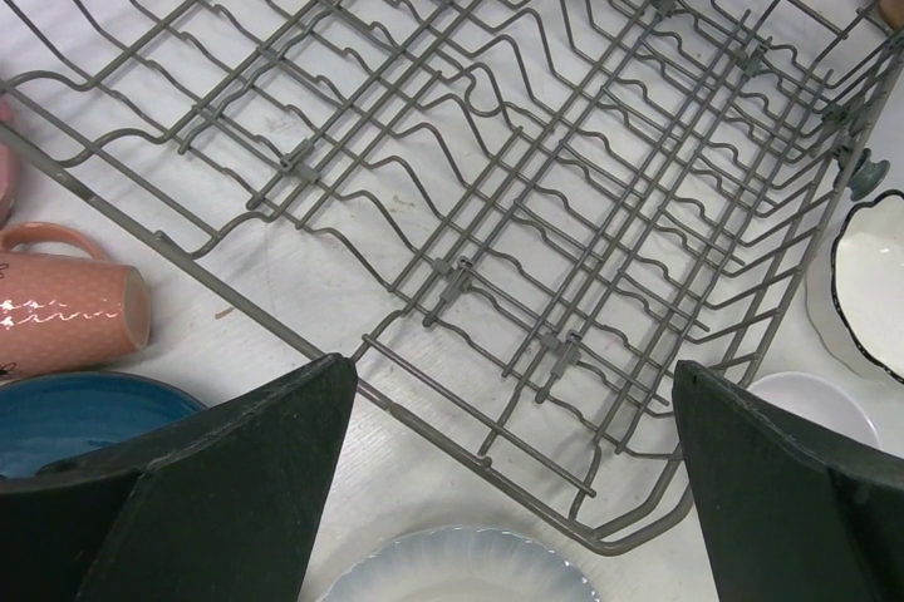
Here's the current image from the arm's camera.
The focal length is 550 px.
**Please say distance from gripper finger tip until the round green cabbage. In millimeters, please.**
Not found.

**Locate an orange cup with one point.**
(x=70, y=314)

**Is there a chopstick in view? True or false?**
False.

